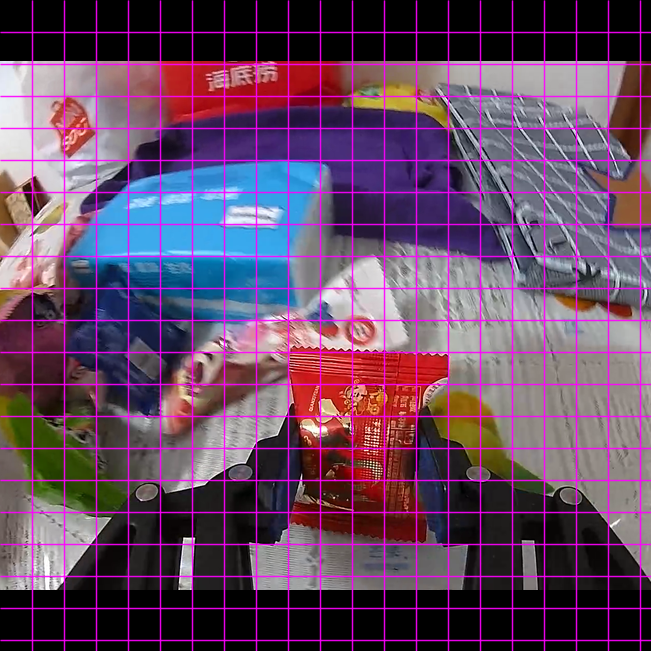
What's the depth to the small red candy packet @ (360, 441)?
around 9.8 cm
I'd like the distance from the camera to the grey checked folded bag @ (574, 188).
around 21.6 cm
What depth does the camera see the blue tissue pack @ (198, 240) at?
around 13.2 cm
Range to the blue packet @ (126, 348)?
around 13.4 cm
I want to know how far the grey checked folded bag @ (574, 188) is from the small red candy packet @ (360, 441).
around 31.0 cm
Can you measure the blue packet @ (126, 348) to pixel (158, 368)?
around 2.1 cm
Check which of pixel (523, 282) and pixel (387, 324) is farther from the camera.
pixel (523, 282)
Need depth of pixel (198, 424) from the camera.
around 14.1 cm
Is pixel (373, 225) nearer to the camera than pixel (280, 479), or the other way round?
pixel (280, 479)
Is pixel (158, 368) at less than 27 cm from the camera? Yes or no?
yes
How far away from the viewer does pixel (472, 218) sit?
around 18.4 cm
